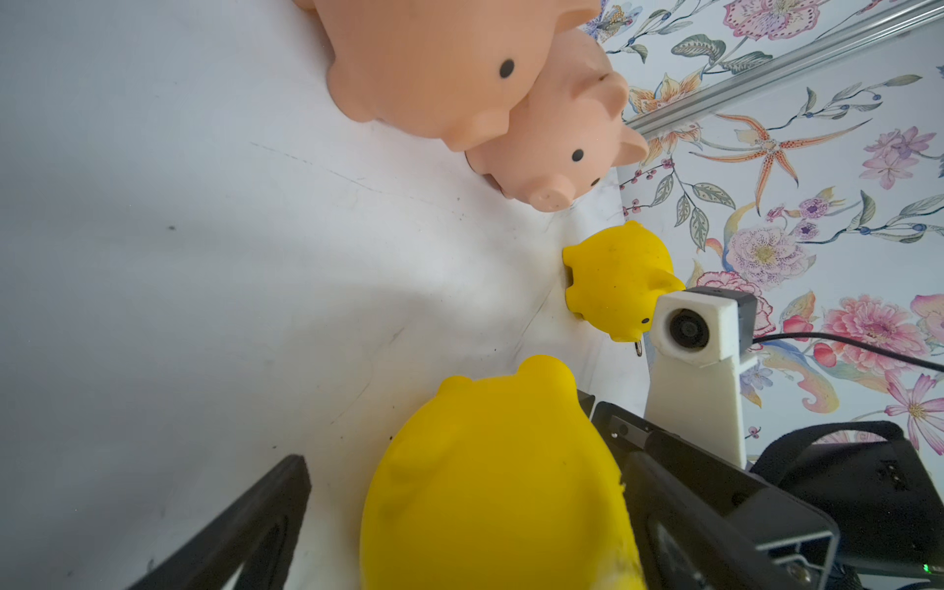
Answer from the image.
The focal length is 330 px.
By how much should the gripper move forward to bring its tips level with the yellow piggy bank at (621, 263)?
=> ~23.9 cm.
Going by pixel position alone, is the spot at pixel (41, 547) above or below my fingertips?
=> Below.
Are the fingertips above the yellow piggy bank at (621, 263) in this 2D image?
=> No.
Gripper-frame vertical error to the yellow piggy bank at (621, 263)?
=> Down: 3.9 cm.
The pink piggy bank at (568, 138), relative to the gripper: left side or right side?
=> Right.
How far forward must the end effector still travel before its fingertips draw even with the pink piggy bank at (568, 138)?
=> ~15.6 cm.
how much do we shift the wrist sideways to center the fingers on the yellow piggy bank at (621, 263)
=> Right: 15.1 cm.
